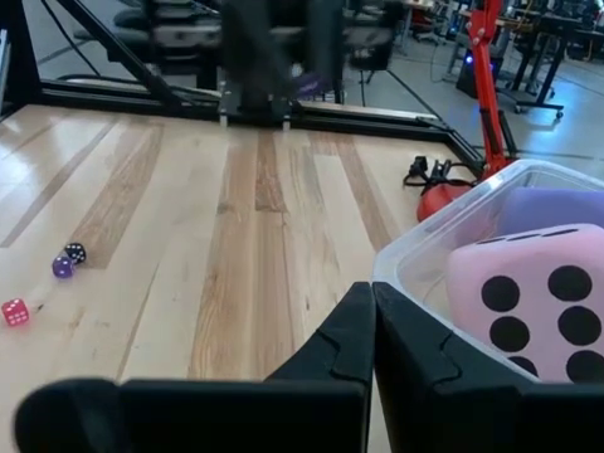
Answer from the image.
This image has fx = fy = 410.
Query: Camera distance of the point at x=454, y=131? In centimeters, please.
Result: 78.3 centimeters
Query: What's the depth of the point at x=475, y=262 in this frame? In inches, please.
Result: 7.6 inches
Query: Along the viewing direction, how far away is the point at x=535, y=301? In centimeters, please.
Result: 17.6 centimeters
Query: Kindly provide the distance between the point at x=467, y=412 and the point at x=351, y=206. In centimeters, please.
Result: 48.6 centimeters
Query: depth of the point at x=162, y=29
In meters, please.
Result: 0.276 meters
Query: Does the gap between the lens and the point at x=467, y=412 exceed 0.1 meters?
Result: no
